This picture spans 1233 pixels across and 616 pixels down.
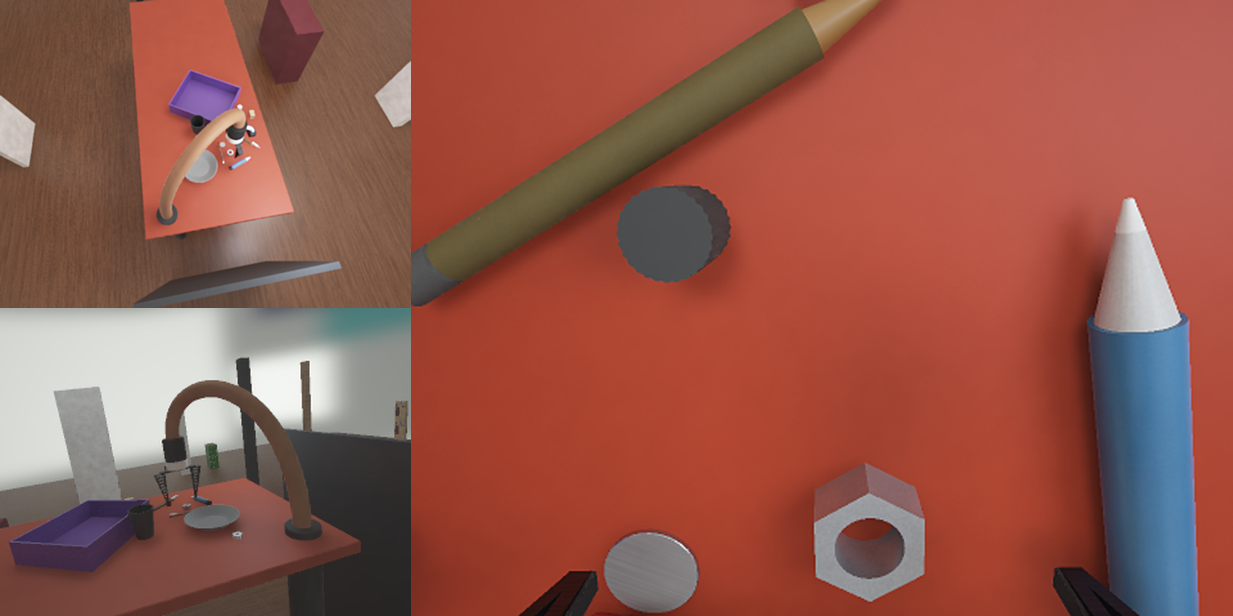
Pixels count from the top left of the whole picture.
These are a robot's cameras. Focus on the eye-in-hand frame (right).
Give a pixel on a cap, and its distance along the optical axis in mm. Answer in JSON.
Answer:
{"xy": [673, 231], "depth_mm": 99}

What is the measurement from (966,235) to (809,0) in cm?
5.9

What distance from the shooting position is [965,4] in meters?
0.108

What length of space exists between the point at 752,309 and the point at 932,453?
58mm

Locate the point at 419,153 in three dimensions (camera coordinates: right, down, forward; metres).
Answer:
(-0.088, -0.034, 0.115)

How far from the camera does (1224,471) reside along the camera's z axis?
133 millimetres

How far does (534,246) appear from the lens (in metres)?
0.120

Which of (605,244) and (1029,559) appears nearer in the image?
(605,244)

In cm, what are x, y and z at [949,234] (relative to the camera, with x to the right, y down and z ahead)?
(2.9, -1.7, 11.9)

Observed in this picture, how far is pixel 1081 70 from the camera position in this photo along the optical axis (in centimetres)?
11.1

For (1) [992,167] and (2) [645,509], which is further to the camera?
(2) [645,509]

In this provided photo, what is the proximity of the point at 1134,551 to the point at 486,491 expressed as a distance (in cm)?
15.9

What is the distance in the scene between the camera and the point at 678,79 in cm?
11.1

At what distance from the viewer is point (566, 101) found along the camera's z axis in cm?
11.2

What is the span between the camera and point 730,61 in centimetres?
10.1

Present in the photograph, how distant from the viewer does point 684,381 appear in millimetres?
128

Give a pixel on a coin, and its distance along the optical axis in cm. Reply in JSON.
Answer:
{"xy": [652, 570], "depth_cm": 13.8}

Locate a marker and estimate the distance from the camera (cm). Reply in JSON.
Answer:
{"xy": [1144, 429], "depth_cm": 11.1}

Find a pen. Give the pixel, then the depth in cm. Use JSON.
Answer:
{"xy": [633, 144], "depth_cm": 10.5}

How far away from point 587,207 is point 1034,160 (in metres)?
0.099

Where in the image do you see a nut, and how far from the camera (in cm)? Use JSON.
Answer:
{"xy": [873, 555], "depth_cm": 13.2}

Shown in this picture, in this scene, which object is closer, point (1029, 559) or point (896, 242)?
point (896, 242)
